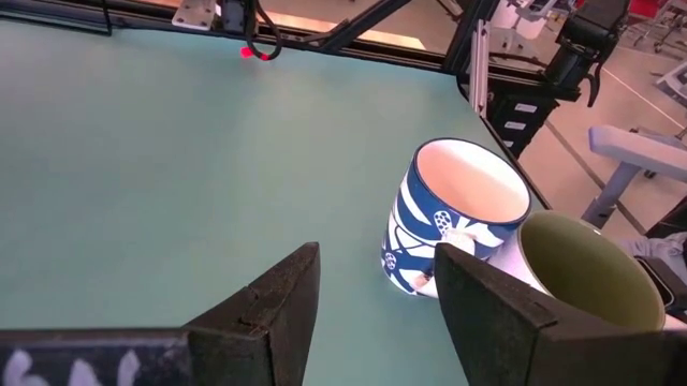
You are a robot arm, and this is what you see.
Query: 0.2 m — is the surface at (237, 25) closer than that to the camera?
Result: nope
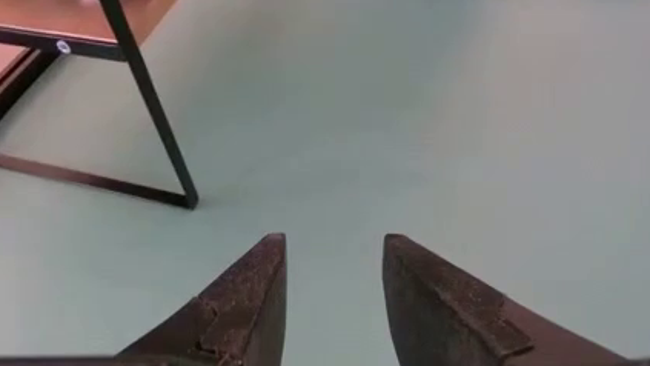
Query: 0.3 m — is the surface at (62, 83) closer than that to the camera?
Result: nope
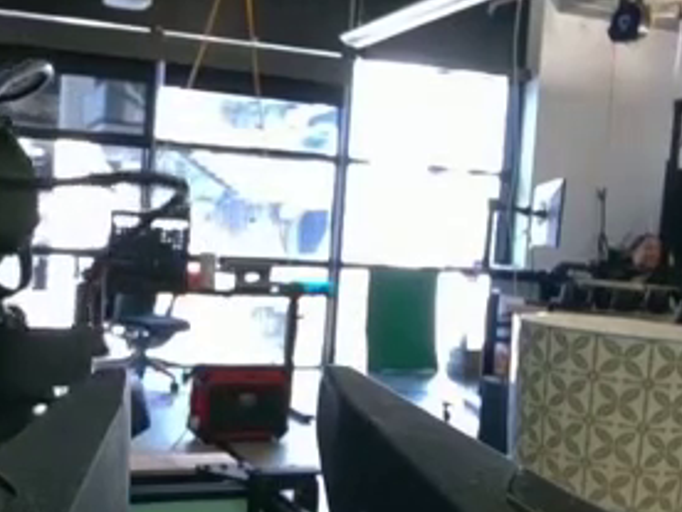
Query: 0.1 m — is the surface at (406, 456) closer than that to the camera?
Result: yep
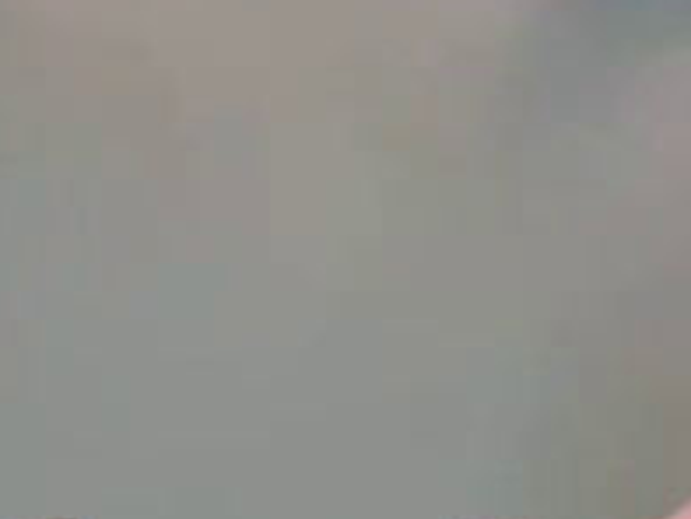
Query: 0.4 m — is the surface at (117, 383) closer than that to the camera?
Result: yep
